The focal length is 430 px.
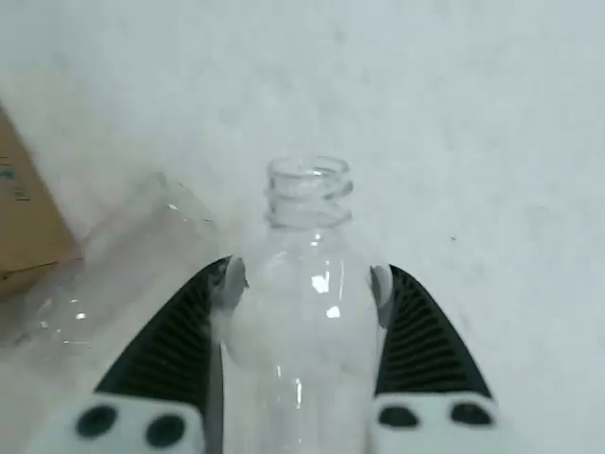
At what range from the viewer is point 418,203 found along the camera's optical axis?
220 millimetres

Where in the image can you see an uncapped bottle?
(308,189)

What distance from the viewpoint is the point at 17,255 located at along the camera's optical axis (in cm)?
18.7

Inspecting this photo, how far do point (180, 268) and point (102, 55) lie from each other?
0.403 feet

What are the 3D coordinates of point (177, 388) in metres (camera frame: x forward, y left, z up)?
(0.087, 0.027, -0.033)

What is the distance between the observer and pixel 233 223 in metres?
0.228

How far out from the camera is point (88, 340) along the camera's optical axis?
0.762ft

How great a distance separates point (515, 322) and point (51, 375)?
0.819 ft

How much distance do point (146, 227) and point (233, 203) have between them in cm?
4.8

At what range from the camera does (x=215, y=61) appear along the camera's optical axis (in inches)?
8.93

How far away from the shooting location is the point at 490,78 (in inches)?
8.49

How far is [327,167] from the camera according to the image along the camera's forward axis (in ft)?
0.725

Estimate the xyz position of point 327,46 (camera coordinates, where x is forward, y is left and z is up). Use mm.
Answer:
(222, -9, 94)

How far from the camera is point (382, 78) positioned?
0.723 ft
